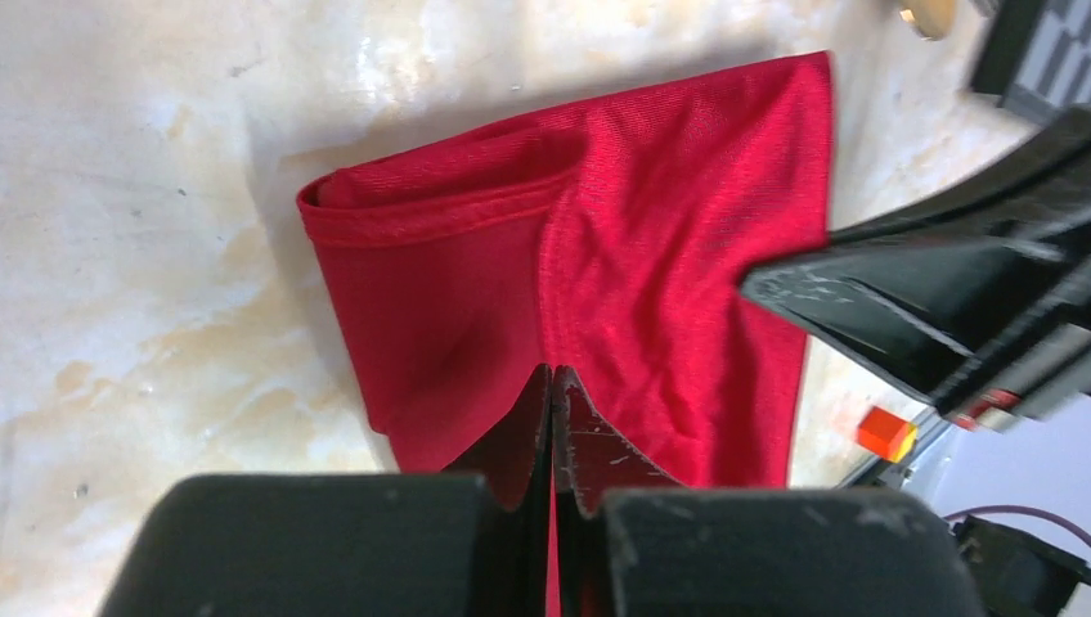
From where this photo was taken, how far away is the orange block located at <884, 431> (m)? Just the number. 0.423
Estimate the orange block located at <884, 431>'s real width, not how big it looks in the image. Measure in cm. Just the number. 3.3
